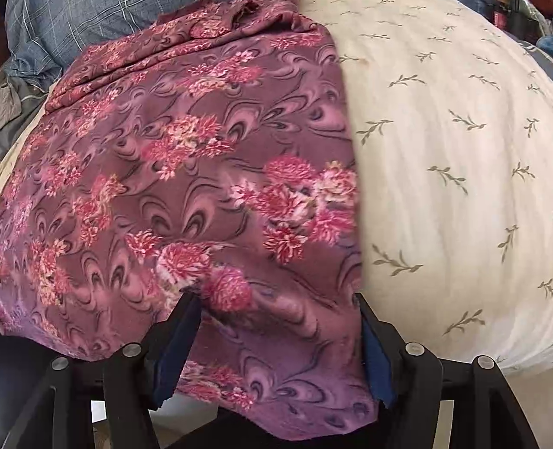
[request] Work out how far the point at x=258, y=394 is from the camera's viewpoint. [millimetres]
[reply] 102 mm.
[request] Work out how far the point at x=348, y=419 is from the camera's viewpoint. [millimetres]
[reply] 84 mm.
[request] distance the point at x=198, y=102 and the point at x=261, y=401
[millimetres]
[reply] 197 mm.
